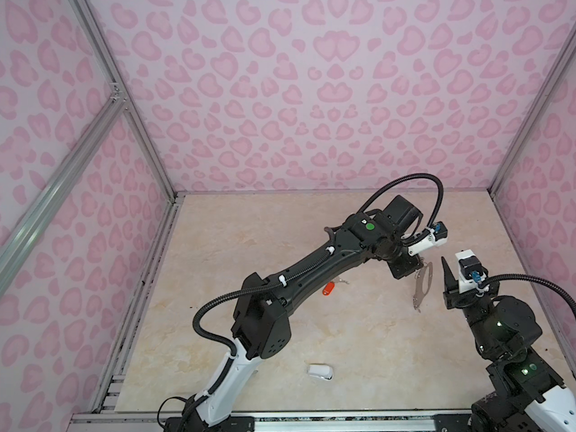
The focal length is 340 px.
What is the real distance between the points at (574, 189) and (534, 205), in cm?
16.7
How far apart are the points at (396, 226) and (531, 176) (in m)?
0.681
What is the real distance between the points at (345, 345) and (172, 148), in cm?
82.0
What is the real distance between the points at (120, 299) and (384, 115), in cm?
95.3
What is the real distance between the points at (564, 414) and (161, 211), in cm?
121.0
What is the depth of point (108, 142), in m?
0.930
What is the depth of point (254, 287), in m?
0.537
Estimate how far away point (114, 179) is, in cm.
94.9
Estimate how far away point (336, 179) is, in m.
1.220
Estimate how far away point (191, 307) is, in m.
0.948
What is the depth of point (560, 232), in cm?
95.5
